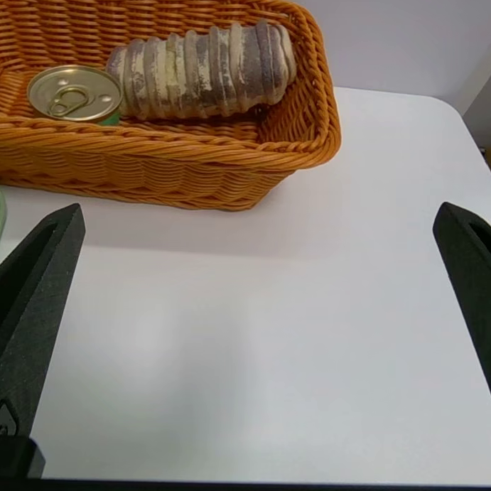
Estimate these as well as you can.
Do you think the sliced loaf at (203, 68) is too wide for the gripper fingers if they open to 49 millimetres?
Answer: Yes
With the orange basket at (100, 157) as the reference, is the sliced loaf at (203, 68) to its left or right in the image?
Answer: Right
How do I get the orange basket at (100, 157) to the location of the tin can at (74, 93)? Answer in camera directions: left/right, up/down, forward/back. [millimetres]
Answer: Left: 33 millimetres, up: 57 millimetres, forward: 52 millimetres
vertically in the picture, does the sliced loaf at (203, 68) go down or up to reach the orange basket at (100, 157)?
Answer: Down
